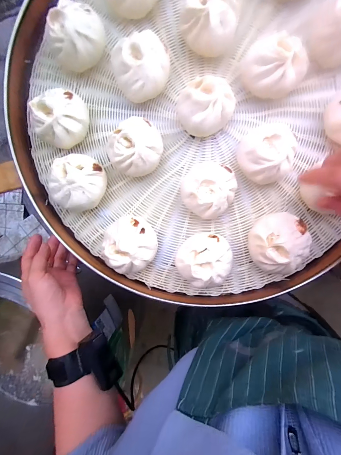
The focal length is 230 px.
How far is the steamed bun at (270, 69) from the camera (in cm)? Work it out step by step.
Edges: (240, 65), (308, 65)
Physical span ≈ 8.2 cm
Apparent span = 308 − 240 = 68 px
Distance = focal length × physical span / apparent span = 230 × 8.2 / 68 = 27.7 cm
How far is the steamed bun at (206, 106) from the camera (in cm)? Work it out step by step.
Edges: (206, 75), (206, 137)
Physical span ≈ 7.6 cm
Apparent span = 137 − 75 = 62 px
Distance = focal length × physical span / apparent span = 230 × 7.6 / 62 = 28.2 cm
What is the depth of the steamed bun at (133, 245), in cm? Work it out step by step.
Edges: (129, 215), (129, 275)
Physical span ≈ 7.7 cm
Apparent span = 275 − 215 = 60 px
Distance = focal length × physical span / apparent span = 230 × 7.7 / 60 = 29.5 cm
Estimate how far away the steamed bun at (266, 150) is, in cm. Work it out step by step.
Edges: (236, 153), (295, 153)
Physical span ≈ 7.4 cm
Apparent span = 295 − 236 = 59 px
Distance = focal length × physical span / apparent span = 230 × 7.4 / 59 = 28.8 cm
